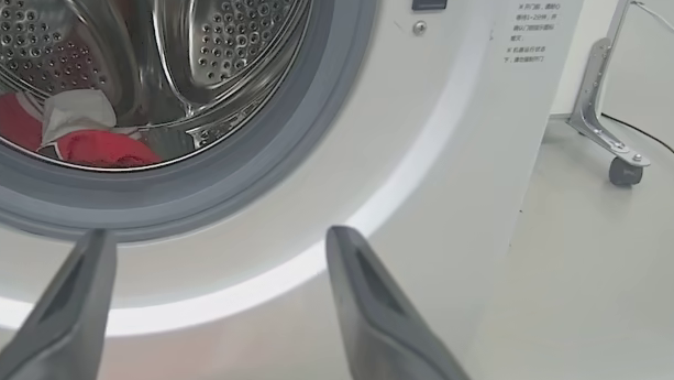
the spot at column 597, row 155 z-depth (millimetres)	1186
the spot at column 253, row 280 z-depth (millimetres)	392
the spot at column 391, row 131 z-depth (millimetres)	364
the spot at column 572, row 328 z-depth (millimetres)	761
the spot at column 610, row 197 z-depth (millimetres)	1053
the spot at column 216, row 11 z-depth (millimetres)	624
